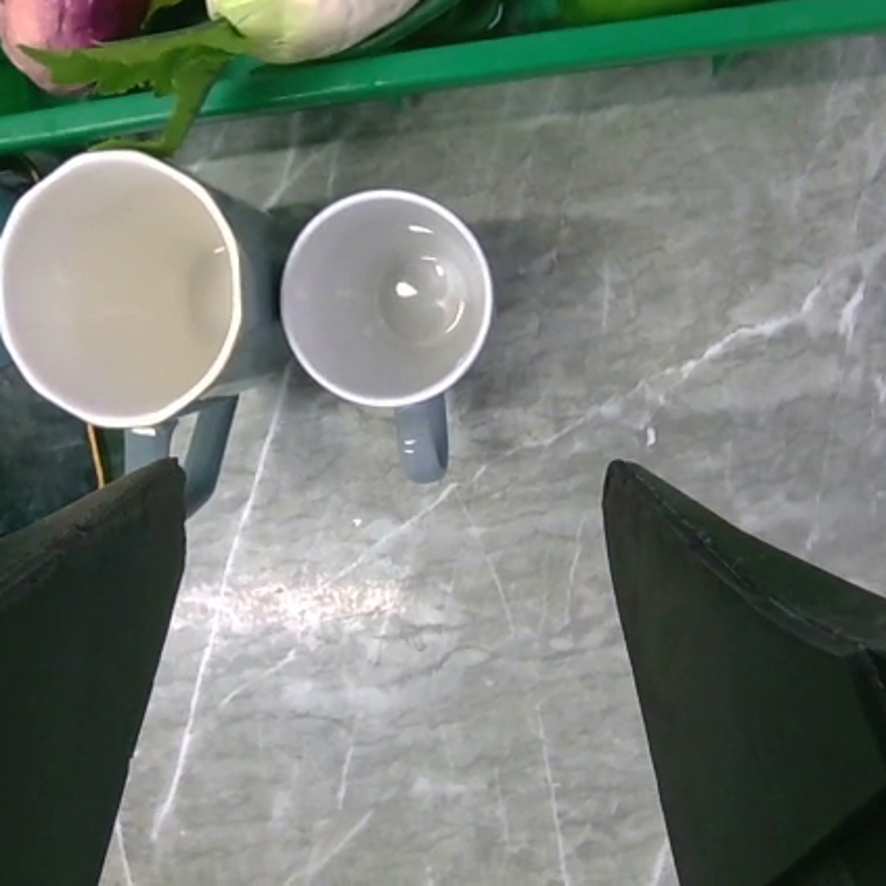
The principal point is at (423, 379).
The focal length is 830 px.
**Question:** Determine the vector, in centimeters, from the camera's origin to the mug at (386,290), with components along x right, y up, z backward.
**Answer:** (-1.5, 3.6, -33.7)

